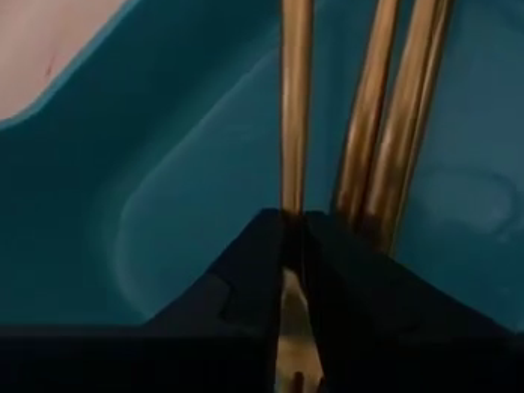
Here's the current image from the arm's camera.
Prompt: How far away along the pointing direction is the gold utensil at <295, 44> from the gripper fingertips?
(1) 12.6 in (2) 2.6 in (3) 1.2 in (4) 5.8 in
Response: 3

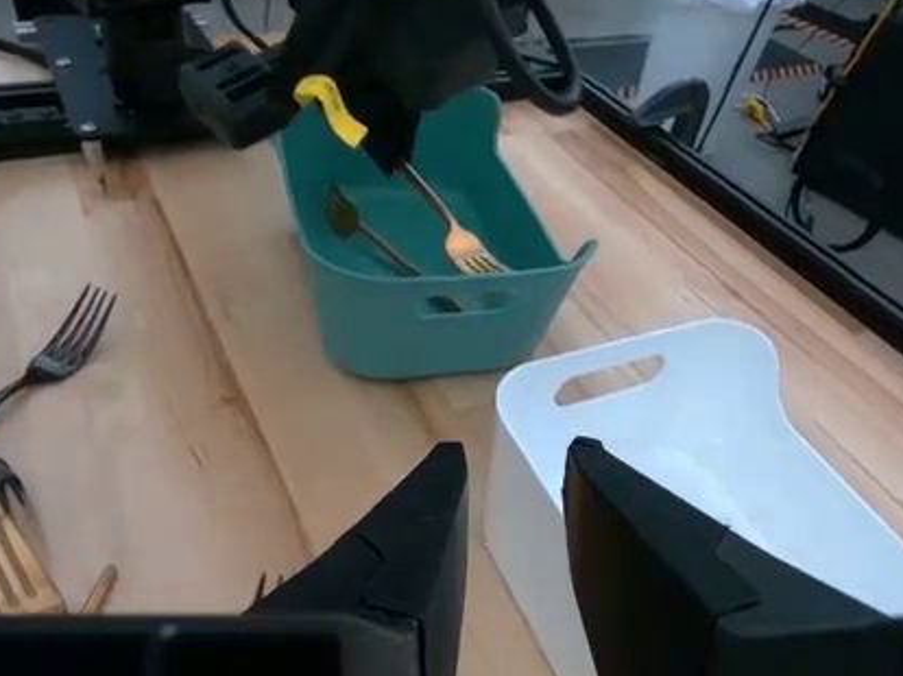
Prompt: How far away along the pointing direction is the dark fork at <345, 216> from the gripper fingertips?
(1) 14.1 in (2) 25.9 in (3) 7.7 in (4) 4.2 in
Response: 1

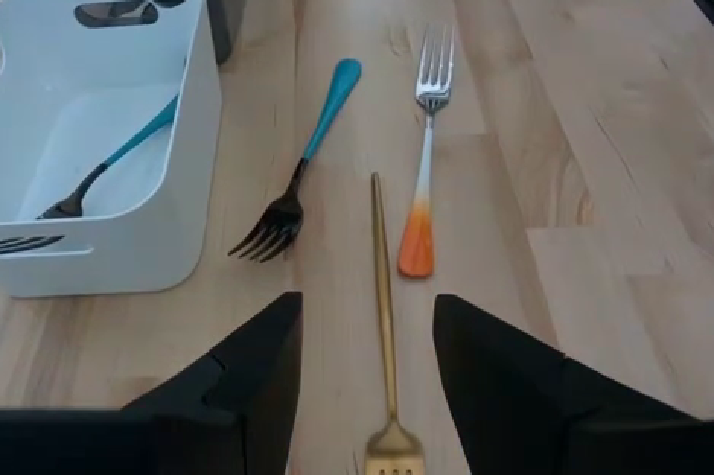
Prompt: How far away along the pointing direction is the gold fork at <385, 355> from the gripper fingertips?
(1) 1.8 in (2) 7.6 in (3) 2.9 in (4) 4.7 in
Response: 4

